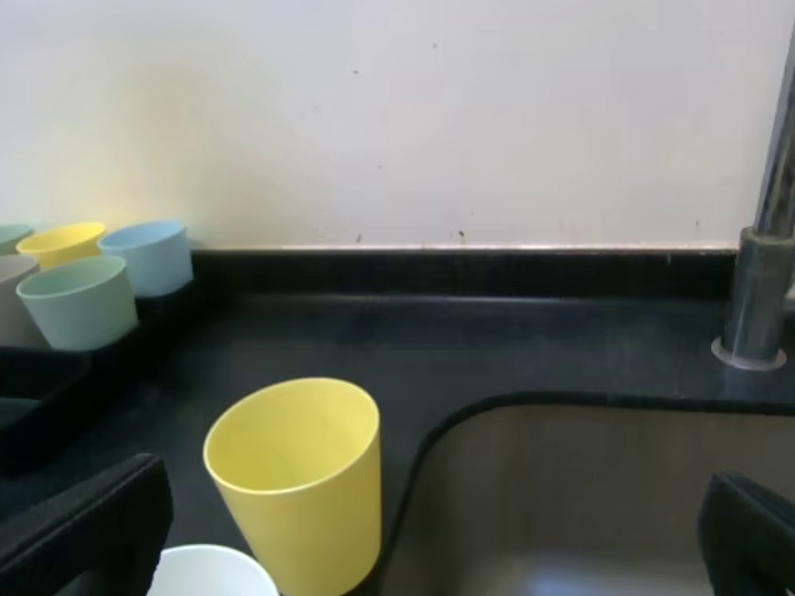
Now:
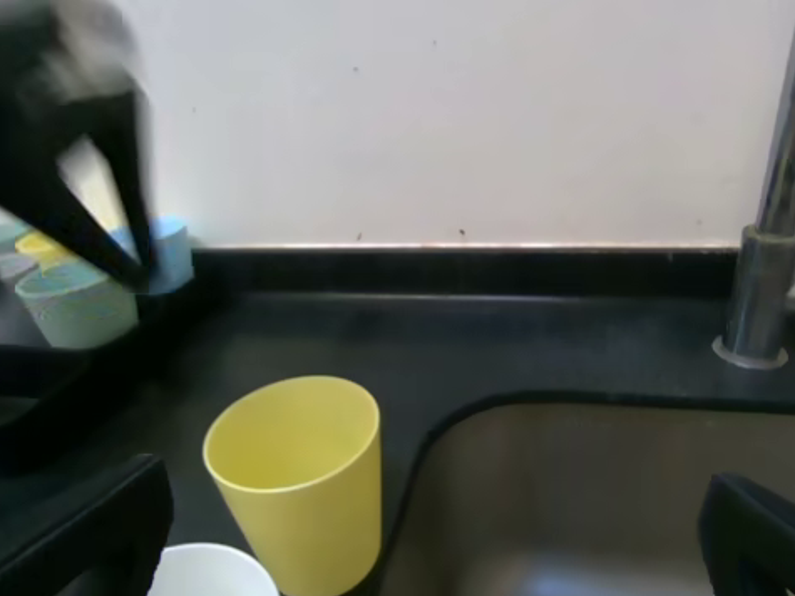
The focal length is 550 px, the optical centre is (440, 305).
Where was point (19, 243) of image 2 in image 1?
[19, 245]
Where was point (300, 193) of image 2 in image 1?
[300, 195]
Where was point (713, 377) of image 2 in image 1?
[712, 379]
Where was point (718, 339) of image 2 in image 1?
[717, 340]
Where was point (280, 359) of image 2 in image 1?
[280, 360]
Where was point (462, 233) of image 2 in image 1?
[462, 235]
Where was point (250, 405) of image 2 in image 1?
[249, 407]
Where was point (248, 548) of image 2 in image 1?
[248, 549]
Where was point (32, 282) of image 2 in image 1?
[33, 283]
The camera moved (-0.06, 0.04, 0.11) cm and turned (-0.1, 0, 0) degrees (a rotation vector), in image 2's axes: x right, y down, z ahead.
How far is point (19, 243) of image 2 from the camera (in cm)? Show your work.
In image 1: (19, 245)
Lens distortion: small
With the camera's turn undone = (19, 245) rotated by (0.1, 0, 0) degrees = (19, 244)
Shift in y = 244 − 243 = 1 px, too small to triangulate
Depth by eye ≈ 51.5 cm
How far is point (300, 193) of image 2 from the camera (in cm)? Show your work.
In image 1: (300, 195)
Lens distortion: small
With the camera's turn undone = (300, 195) rotated by (0.1, 0, 0) degrees = (300, 194)
Shift in y = 194 − 193 = 1 px, too small to triangulate
Depth by eye ≈ 53.2 cm
